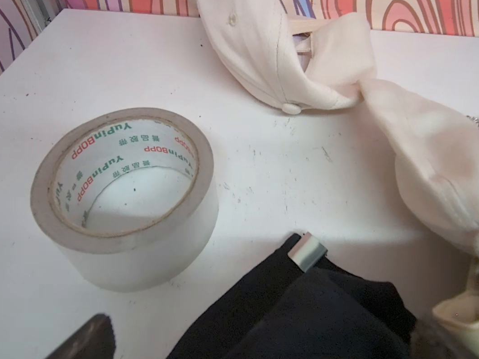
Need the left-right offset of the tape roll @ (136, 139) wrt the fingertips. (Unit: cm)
8.1 centimetres to the left, roughly.
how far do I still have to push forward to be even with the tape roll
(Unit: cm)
Around 12.6 centimetres to go.
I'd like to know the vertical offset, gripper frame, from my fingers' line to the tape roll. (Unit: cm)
Jog 0.8 centimetres up.
